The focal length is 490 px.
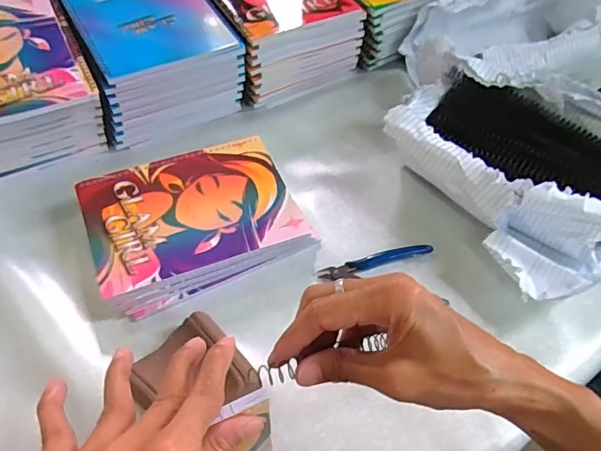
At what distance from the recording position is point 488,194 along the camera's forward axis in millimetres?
466

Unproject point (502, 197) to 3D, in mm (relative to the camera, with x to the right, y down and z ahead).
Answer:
(191, -24, 459)

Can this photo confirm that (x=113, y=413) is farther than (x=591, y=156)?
No

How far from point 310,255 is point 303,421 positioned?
174mm

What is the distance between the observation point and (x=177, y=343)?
1.336 feet

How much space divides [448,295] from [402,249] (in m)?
0.069

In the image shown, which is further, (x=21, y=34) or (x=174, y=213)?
(x=21, y=34)

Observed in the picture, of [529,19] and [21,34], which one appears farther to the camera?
[529,19]

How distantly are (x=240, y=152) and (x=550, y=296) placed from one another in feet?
1.125

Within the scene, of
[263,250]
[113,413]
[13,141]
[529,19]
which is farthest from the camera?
[529,19]

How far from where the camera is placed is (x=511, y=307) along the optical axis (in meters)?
0.467

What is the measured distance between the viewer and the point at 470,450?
381mm

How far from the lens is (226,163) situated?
0.531 metres

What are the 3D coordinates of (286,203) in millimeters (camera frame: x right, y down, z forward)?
(-14, -19, 497)

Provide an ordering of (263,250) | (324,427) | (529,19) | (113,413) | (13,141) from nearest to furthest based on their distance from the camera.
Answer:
(113,413), (324,427), (263,250), (13,141), (529,19)

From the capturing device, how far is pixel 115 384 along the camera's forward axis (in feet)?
0.839

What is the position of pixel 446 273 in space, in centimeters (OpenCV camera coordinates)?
(15.0, 5.1, 49.2)

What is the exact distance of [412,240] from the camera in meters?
0.516

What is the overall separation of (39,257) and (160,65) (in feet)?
0.777

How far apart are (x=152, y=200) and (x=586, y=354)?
0.447m

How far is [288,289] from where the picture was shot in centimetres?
48.0

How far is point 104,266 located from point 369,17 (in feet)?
1.438

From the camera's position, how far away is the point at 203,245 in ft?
1.515
